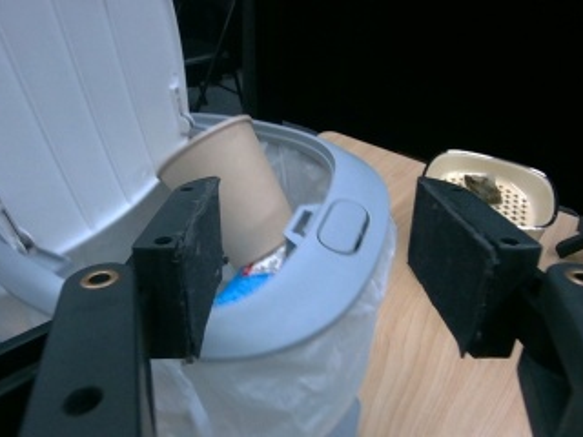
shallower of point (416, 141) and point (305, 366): point (305, 366)
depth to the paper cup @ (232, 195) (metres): 0.244
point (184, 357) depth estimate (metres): 0.084
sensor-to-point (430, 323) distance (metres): 0.458
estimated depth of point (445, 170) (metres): 0.507
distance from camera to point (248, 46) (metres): 1.524
